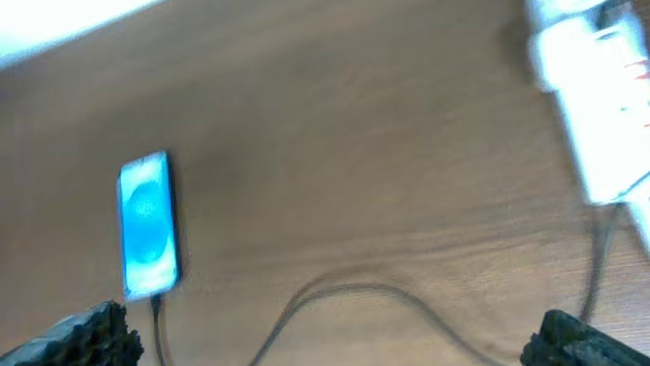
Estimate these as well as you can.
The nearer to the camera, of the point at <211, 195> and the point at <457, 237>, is the point at <457, 237>.
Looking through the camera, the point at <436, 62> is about 43.4 cm away.
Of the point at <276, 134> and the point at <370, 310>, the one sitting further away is the point at <276, 134>.
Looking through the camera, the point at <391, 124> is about 43.6 cm away.
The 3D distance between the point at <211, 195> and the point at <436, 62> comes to 28.7 cm.
